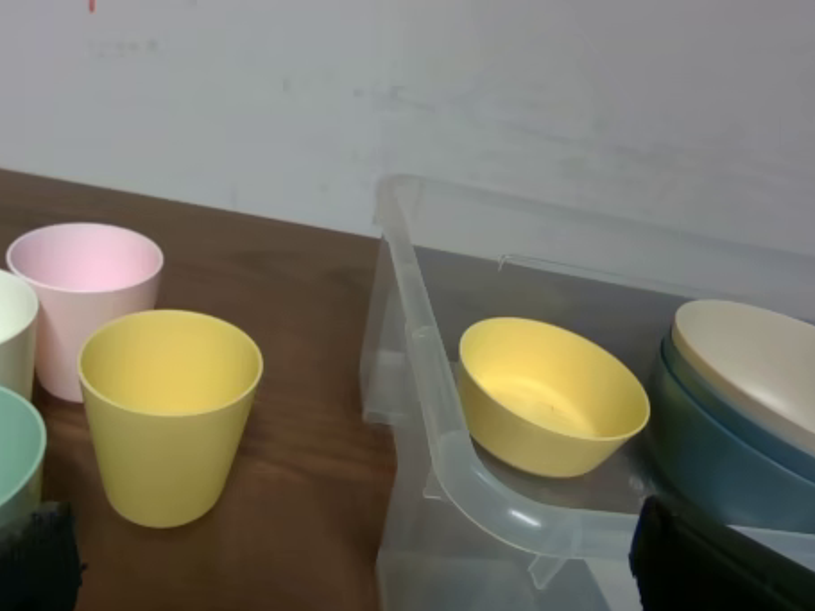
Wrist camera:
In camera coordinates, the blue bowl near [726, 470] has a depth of 316 millimeters.
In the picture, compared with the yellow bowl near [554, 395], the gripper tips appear lower.
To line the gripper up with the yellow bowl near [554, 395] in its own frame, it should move 147 millimeters to the right and 152 millimeters down.
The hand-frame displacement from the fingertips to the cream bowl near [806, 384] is 318 millimeters to the right, 140 millimeters down and 268 millimeters forward.
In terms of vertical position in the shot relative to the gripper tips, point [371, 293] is further up.
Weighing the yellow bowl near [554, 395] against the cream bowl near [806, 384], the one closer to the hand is the yellow bowl.
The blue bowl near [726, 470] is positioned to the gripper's right.
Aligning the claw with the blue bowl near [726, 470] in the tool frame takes 210 millimeters to the right and 139 millimeters down.
